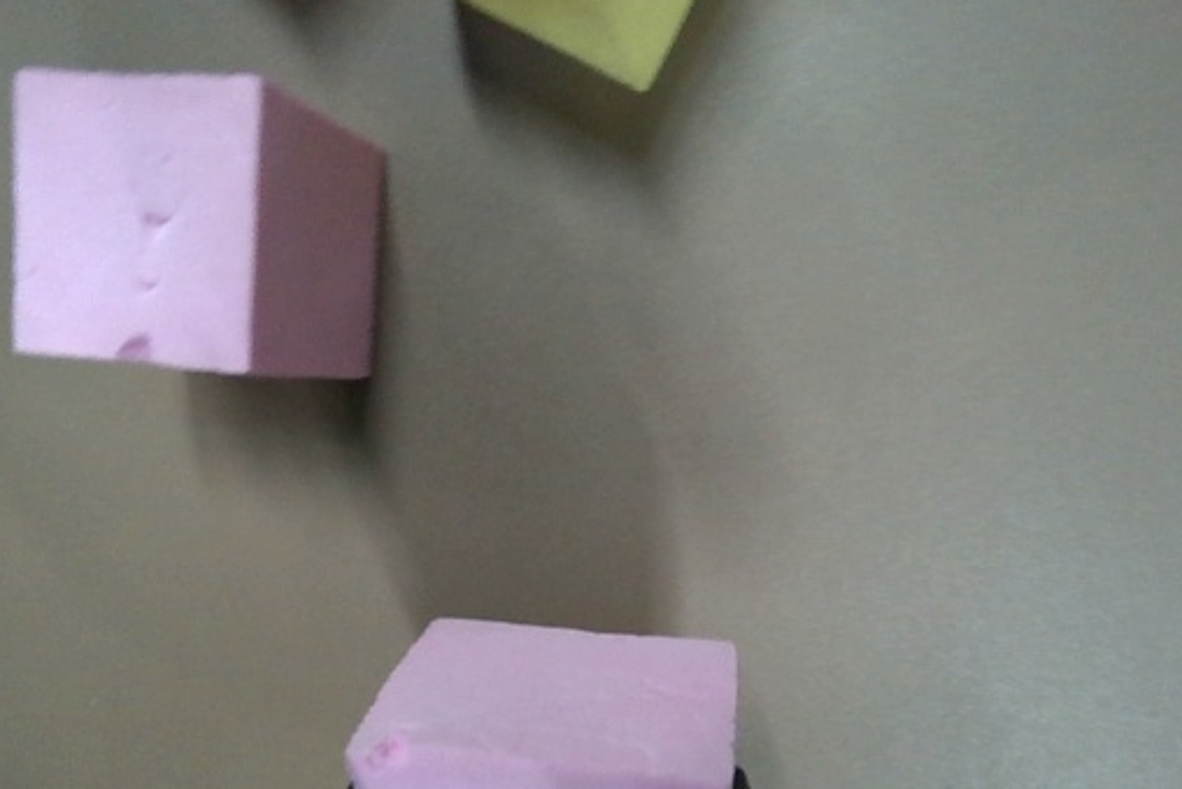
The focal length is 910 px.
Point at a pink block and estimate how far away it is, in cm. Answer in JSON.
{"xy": [196, 217], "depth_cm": 19.0}
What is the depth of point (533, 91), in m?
0.231
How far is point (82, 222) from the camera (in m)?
0.195
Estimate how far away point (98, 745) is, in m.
0.285
